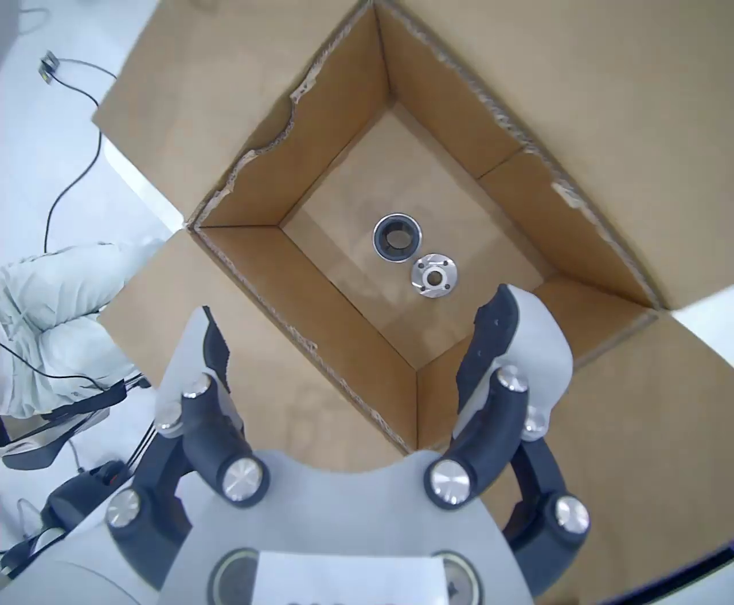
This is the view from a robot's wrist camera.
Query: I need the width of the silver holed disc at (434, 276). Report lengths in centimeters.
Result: ~5.8 centimeters
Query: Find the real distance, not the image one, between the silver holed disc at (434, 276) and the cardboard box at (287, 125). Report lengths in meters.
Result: ~0.235 meters
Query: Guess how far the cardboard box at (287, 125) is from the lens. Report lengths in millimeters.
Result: ~222 millimeters
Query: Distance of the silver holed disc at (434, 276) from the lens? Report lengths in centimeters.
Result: ~34.9 centimeters
